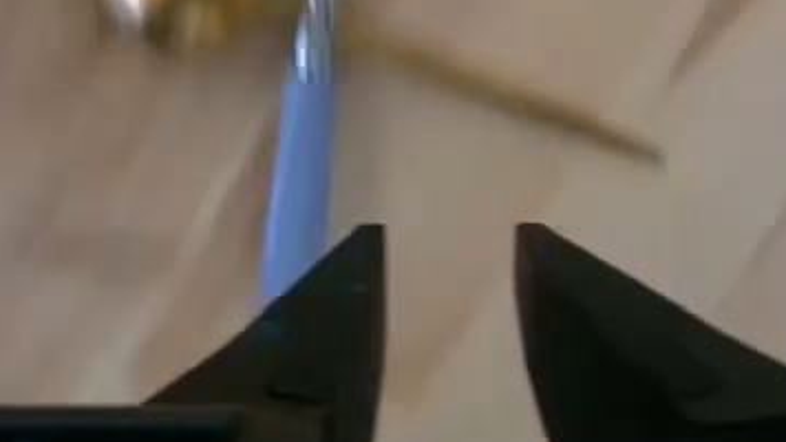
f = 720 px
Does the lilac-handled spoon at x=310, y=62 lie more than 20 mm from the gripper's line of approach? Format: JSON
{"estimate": true}
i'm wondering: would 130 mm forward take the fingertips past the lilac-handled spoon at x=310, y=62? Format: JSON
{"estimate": true}
